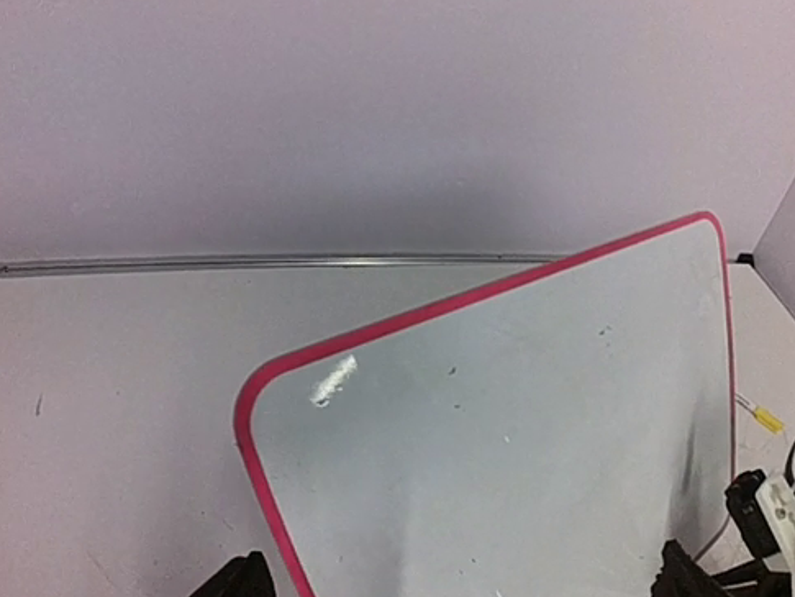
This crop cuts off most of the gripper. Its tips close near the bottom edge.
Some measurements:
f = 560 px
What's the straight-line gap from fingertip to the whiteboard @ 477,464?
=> It measures 16.2 cm.
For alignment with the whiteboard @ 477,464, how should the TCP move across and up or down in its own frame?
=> Move 0.4 cm right and 9.0 cm down.
